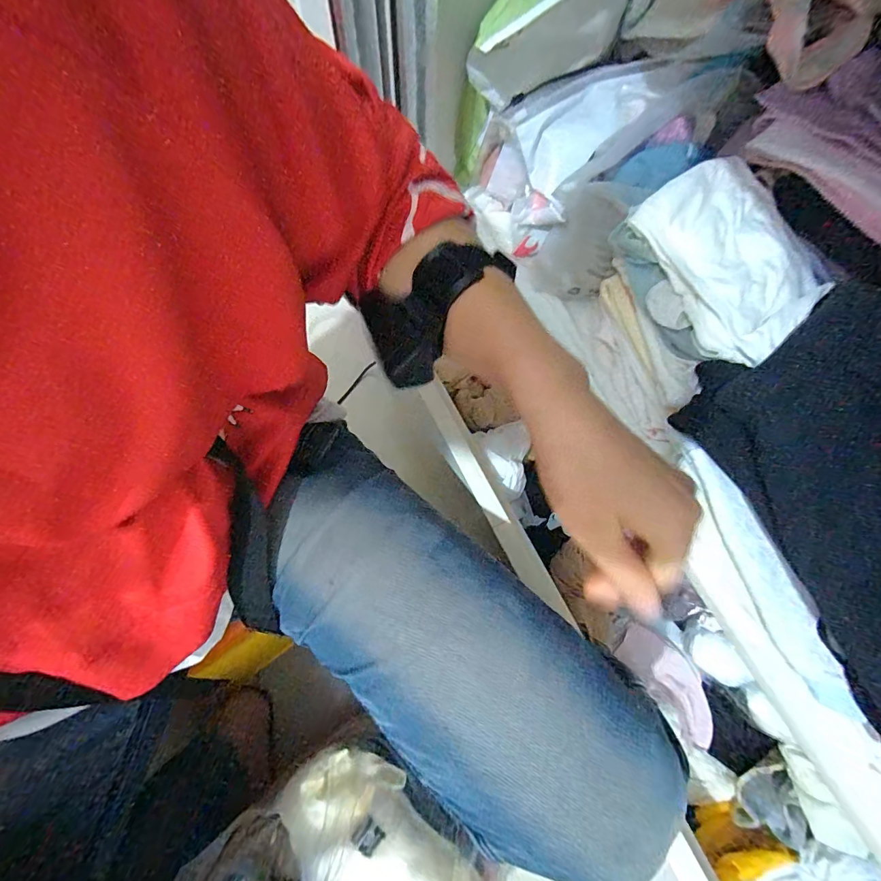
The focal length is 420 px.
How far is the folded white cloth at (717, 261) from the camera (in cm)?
36.1
